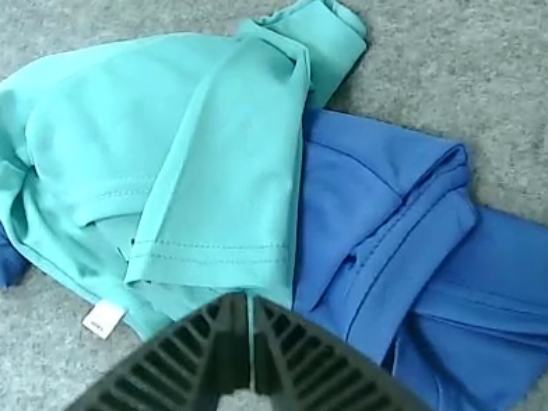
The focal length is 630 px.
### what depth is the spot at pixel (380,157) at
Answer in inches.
I'd say 10.5 inches.

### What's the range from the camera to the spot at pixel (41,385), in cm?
Close to 32.8 centimetres.

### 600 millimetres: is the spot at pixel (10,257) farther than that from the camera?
no

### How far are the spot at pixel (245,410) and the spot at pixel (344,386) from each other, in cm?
Around 19.5 centimetres, point to point.

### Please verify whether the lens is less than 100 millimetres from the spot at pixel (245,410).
no

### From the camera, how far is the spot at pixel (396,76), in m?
It's roughly 0.313 metres from the lens.

